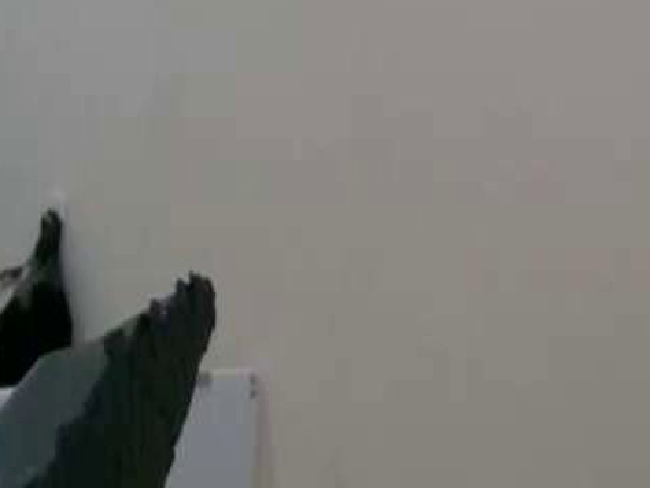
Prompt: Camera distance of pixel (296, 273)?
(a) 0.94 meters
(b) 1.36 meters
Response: (b)

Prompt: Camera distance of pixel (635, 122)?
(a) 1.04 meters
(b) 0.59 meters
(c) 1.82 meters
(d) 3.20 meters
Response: (a)

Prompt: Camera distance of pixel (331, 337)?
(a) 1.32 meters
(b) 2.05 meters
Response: (a)

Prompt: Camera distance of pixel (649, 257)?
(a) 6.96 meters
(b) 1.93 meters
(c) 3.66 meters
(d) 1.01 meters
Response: (d)

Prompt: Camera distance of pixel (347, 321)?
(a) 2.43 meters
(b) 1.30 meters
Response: (b)

